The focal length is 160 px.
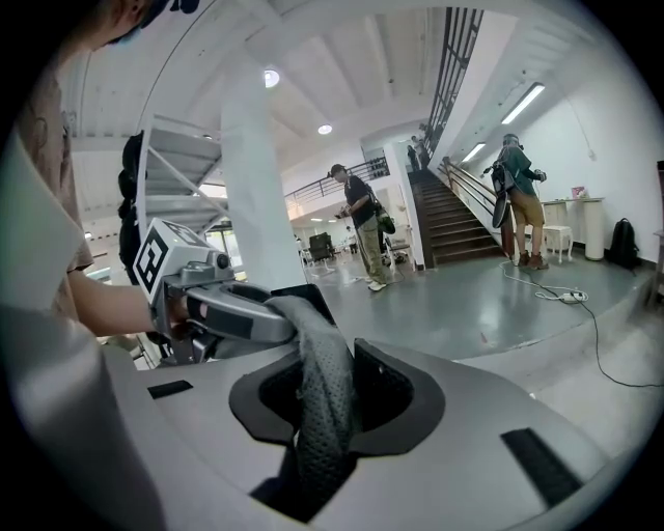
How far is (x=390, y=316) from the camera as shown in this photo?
4.124 feet

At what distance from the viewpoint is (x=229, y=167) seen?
65.7 centimetres

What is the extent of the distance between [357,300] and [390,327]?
0.695m

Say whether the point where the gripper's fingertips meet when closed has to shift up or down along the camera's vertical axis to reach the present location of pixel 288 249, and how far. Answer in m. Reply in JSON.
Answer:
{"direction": "up", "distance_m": 0.137}

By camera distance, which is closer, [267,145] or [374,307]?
[267,145]

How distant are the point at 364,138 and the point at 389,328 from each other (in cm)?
705.3

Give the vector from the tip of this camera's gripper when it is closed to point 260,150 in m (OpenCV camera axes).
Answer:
(-0.421, -0.671, 0.581)

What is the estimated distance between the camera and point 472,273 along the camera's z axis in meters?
1.570

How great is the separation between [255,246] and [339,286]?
6.057 ft

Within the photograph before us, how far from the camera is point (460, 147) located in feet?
8.705

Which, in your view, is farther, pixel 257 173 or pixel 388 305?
pixel 388 305

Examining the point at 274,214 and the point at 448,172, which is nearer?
the point at 274,214

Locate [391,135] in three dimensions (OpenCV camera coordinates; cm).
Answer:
(205.3, -513.5, 500.8)

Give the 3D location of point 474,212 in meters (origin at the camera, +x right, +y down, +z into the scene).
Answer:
(2.774, -1.084, 2.549)

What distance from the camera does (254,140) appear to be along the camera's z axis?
0.646m

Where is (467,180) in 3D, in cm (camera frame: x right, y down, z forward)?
(270.3, -177.7, 254.0)

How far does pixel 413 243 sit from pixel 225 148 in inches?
93.47

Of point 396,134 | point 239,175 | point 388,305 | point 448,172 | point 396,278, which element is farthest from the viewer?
point 396,134

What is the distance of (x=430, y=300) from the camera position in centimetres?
133.1

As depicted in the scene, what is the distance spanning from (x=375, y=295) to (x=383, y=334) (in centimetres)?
77.4

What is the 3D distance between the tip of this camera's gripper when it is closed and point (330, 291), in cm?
222.9

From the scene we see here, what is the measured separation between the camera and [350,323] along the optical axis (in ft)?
4.311

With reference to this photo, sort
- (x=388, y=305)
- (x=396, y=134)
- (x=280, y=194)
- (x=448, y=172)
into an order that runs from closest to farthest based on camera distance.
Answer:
(x=280, y=194) → (x=388, y=305) → (x=448, y=172) → (x=396, y=134)

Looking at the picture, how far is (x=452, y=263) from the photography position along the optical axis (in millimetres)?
2104

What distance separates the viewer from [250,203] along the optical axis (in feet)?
2.140

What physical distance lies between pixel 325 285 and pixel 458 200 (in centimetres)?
353.9

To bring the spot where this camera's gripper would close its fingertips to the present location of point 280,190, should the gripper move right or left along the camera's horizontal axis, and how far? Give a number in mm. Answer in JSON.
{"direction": "left", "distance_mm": 334}
